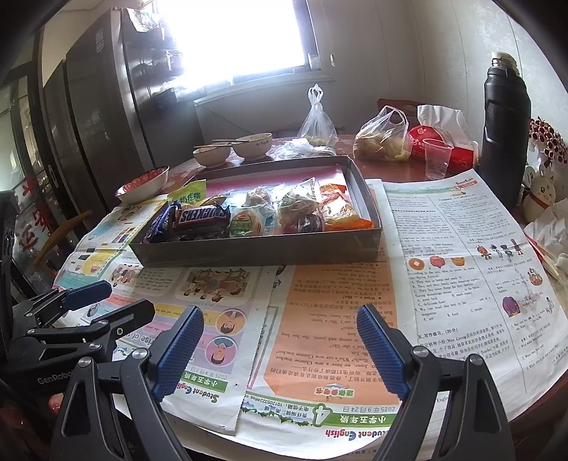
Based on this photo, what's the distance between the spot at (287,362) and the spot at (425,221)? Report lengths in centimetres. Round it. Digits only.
25
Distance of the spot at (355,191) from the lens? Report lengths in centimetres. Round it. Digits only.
29
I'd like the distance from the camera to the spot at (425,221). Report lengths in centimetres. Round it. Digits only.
25
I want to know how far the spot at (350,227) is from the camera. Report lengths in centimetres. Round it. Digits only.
21
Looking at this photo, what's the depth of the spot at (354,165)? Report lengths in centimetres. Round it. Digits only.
31
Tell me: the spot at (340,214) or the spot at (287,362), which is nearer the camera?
spot at (287,362)
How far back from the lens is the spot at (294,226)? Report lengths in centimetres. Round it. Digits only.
23
